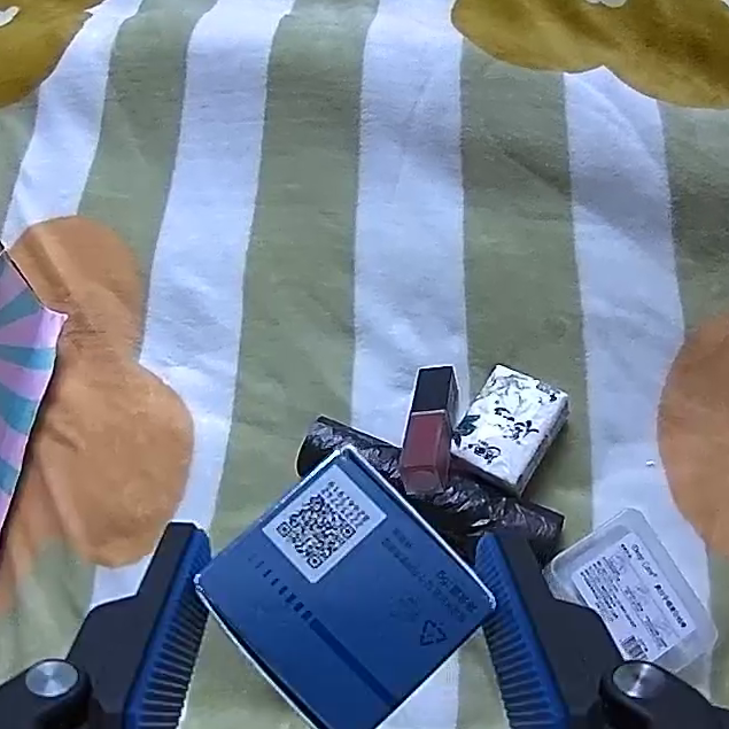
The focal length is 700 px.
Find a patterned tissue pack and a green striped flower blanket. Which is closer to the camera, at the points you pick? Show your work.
Patterned tissue pack: at (511, 421), depth ≈ 37.2 cm
Green striped flower blanket: at (339, 100), depth ≈ 46.9 cm
Depths: 37.2 < 46.9
Closer to the camera: patterned tissue pack
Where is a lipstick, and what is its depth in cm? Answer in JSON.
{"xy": [431, 427], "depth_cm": 36.3}
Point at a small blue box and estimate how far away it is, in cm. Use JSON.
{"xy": [350, 599], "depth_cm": 10.5}
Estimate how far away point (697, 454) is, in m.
0.369
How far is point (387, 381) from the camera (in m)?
0.413
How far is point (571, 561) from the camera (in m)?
0.325
